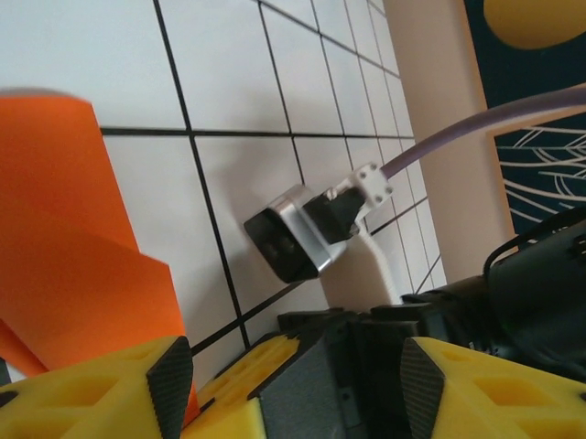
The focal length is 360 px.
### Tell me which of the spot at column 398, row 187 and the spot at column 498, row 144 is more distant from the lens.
the spot at column 498, row 144

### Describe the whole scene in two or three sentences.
A white surface marked with a grid of black lines fills much of the view, with a folded-looking orange sheet on the left. Yellow and black gripper parts reach in from the bottom, and a small boxy device with a purple cable sits near the middle. A dark teal area with white lines is visible on the right.

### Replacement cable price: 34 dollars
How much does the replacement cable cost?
The replacement cable costs 34 dollars.

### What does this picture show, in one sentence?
It shows a close view of yellow and black gripper parts and a small cabled device over a white gridded surface, beside a bright orange sheet.

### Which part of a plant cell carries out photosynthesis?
Photosynthesis takes place in the chloroplasts.

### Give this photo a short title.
Gripper over a gridded surface

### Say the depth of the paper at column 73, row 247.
120 millimetres

